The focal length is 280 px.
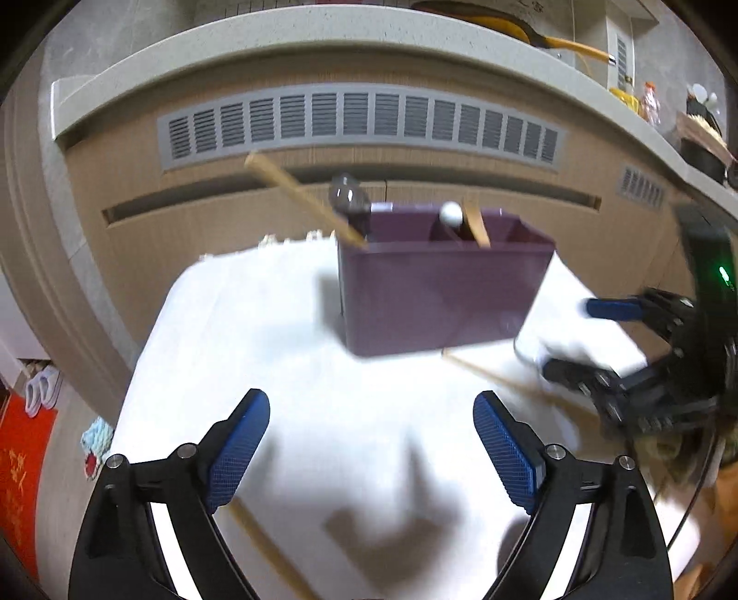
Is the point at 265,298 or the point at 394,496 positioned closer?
the point at 394,496

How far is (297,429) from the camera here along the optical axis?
0.187 meters

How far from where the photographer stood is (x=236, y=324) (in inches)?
10.38

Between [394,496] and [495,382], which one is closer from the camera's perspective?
[394,496]

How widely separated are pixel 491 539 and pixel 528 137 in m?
0.471

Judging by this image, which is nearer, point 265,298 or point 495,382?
point 495,382

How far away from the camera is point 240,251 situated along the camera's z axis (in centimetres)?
37.2

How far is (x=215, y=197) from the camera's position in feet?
1.044

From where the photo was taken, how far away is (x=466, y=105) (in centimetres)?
28.2

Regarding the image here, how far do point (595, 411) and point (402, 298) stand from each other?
0.214 metres

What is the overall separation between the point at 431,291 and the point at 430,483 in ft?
0.447

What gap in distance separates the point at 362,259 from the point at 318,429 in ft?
0.400

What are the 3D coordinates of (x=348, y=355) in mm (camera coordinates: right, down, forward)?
(-19, 37, 243)

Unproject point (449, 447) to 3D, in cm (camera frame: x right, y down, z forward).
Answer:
(5.6, 9.6, 18.0)

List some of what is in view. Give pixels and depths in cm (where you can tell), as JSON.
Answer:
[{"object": "chopstick", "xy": [489, 376], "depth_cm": 22.8}, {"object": "metal spoon", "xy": [348, 196], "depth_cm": 21.9}, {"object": "red mat", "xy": [21, 480]}, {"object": "purple bin", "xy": [438, 296], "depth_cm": 20.9}, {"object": "white cloth", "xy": [286, 351], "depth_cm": 24.2}, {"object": "wooden stick", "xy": [305, 199]}]

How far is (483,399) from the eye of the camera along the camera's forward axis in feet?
0.332

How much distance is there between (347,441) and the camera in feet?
0.602

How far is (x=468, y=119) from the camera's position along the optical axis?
29.5 cm
